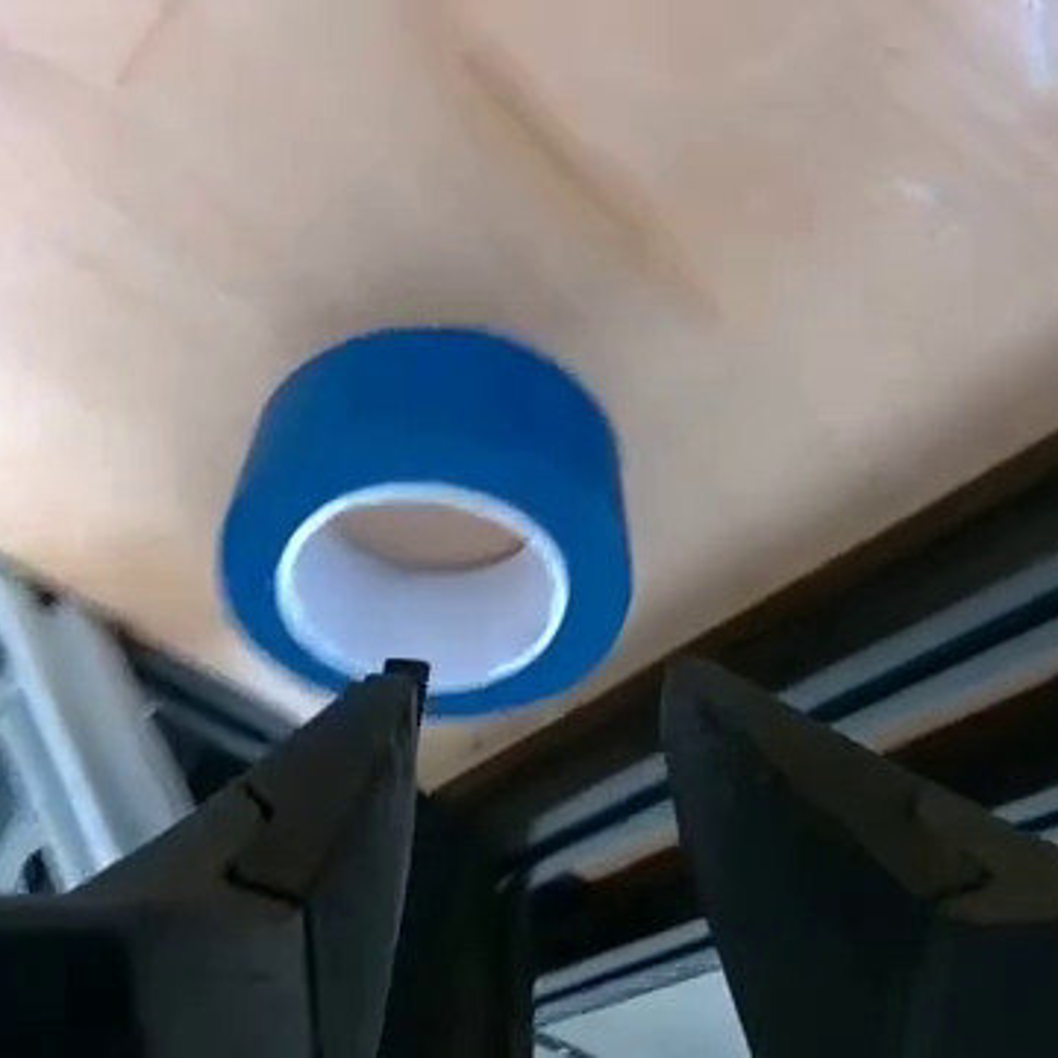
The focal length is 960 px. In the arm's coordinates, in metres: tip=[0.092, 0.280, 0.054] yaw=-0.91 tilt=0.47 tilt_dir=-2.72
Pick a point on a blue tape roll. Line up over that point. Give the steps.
Blue tape roll: at (430, 415)
Where the gripper would land: (552, 481)
Gap right in the image ~ -0.017 m
Gap up in the image ~ 0.007 m
Image right, in the arm's axes = (cos(yaw), sin(yaw)) = (cos(-0.91), sin(-0.91)) = (0.614, -0.790)
Image up, in the arm's axes = (-sin(yaw), cos(yaw)) = (0.790, 0.614)
Move = gap right * image right + gap up * image up = -0.017 * (0.614, -0.790) + 0.007 * (0.790, 0.614) = (-0.005, 0.018) m
Goal = tip + move = (0.092, 0.280) + (-0.005, 0.018) = (0.087, 0.298) m
Distance to move = sqrt((-0.005)**2 + 0.018**2) = 0.019 m
Already lined up (within 0.02 m)? 0.019 < 0.02, so yes
